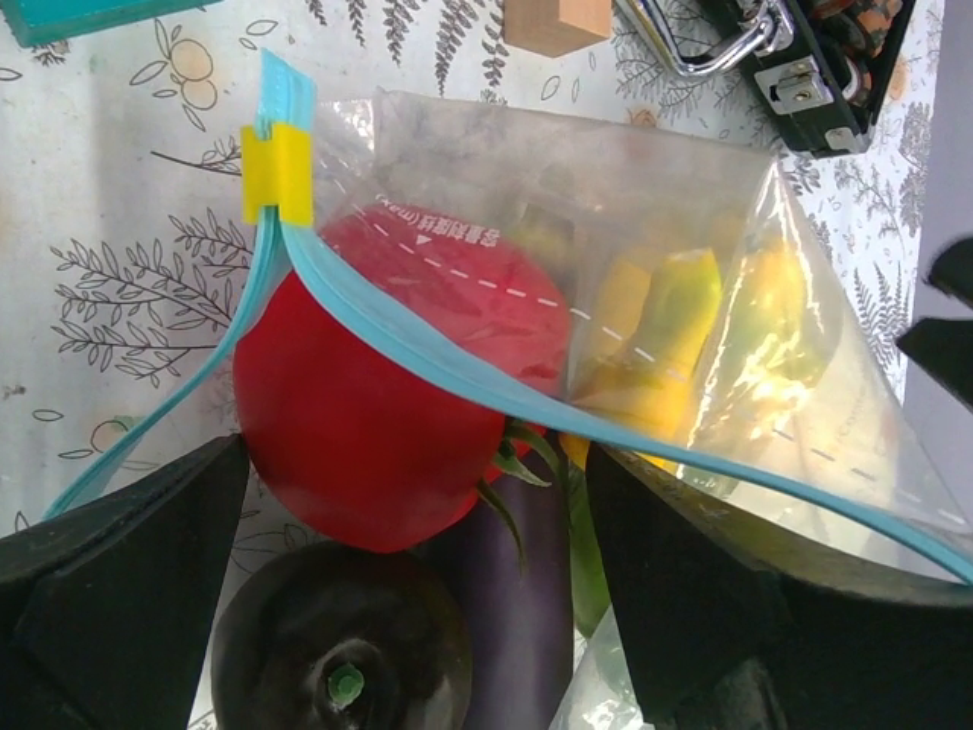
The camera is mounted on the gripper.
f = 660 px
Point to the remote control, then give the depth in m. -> Not in view
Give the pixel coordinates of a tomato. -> (376, 402)
